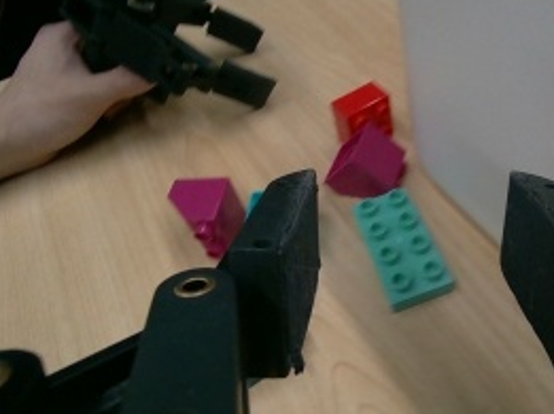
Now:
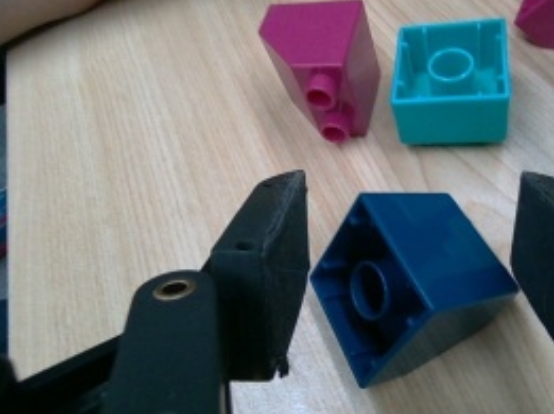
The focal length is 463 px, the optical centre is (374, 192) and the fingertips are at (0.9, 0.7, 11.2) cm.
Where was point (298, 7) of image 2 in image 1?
[192, 181]
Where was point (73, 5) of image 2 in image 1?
[34, 162]
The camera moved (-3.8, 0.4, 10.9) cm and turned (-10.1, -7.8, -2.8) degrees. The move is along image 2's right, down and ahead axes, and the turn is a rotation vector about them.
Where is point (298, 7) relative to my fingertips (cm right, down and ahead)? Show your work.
In image 1: (192, 181)
Lens distortion: small
Without the rotation = (192, 181) rotated by (10.1, 7.8, 2.8) degrees = (261, 93)
Shift in y = 93 − 7 = 86 px
Pixels from centre = 93 − 192 = -99 px
Depth = (focal length × move down − pixels from centre × move ahead) / shift = (463 × 0.4 − (-99) × 10.9) / 86 = (185.2 − (-1079.1)) / 86 = 1264.3 / 86 = 14.7 cm
Right of the camera = (x − centre x) × depth / focal length = (298 − 374) × 14.7 / 463 = -2.4 cm
Down from the camera = (y − centre y) × depth / focal length = (7 − 192) × 14.7 / 463 = -5.9 cm
From the fingertips = (right, down, depth) − fingertips = (-2.4, -5.9, 14.7) − (0.9, 0.7, 11.2) = (-3.3, -6.6, 3.5) cm
If I closed now, would that point be between the fingertips? no
